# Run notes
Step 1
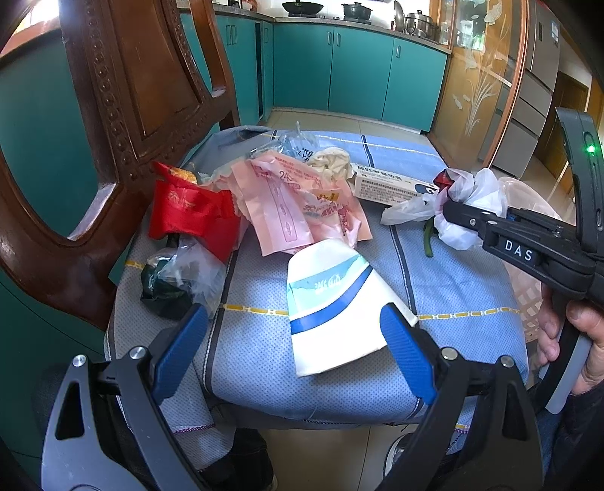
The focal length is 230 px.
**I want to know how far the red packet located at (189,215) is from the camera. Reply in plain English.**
The red packet located at (189,215) appears at a camera distance of 15.6 centimeters.

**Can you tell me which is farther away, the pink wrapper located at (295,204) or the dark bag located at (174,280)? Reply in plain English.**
Of the pair the pink wrapper located at (295,204) and the dark bag located at (174,280), the one farther out is the pink wrapper.

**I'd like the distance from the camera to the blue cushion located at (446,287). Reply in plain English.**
Along the camera's viewing axis, the blue cushion located at (446,287) is 18.7 centimeters out.

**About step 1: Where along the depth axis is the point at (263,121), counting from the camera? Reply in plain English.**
The estimated depth of the point at (263,121) from the camera is 137.0 centimeters.

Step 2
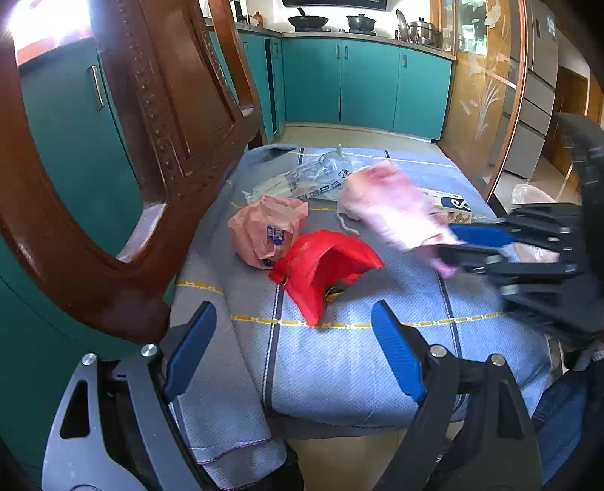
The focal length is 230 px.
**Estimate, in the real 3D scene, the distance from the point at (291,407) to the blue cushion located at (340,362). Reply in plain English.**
The real-world distance between the point at (291,407) and the blue cushion located at (340,362) is approximately 5.2 centimeters.

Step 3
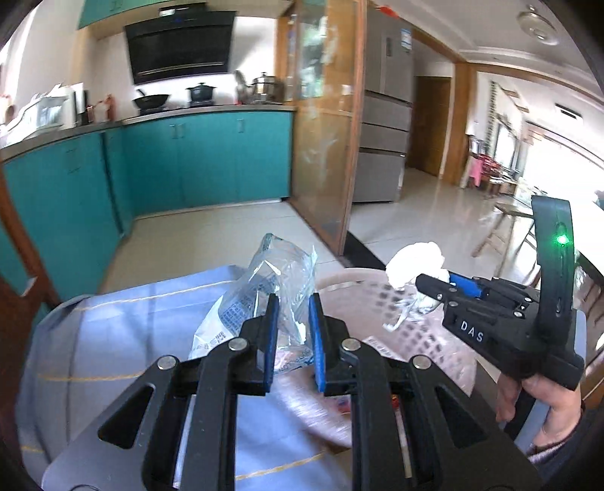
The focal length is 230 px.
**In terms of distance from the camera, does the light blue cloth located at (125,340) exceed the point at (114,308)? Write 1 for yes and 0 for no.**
0

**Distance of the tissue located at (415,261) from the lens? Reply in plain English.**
The tissue located at (415,261) is at a depth of 20.0 centimeters.

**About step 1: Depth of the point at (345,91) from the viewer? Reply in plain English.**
The point at (345,91) lies at roughly 140.1 centimeters from the camera.

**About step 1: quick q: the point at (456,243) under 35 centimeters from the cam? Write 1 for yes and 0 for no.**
1

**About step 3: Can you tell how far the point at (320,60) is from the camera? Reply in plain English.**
Along the camera's viewing axis, the point at (320,60) is 105.9 centimeters out.

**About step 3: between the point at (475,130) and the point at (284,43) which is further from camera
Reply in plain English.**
Comparing the point at (284,43) and the point at (475,130), the more distant object is the point at (475,130).

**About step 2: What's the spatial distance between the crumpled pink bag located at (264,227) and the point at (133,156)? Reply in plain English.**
The vector from the crumpled pink bag located at (264,227) to the point at (133,156) has a length of 12.9 centimeters.

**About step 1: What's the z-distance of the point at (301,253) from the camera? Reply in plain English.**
The estimated depth of the point at (301,253) from the camera is 16.4 centimeters.

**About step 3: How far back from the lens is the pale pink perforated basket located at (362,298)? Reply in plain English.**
The pale pink perforated basket located at (362,298) is at a depth of 35.6 centimeters.

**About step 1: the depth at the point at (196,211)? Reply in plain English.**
The range from the camera to the point at (196,211) is 15.6 centimeters.

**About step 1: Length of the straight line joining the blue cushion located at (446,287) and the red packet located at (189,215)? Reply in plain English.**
A string stretched from the blue cushion located at (446,287) to the red packet located at (189,215) would measure 23.4 centimeters.

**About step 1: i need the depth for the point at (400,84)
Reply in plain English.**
In camera coordinates, the point at (400,84) has a depth of 125.6 centimeters.

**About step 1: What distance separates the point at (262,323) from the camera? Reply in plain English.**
The point at (262,323) sits 17.4 centimeters from the camera.

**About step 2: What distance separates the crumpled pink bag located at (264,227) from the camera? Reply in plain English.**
From the lens, the crumpled pink bag located at (264,227) is about 20.6 centimeters away.

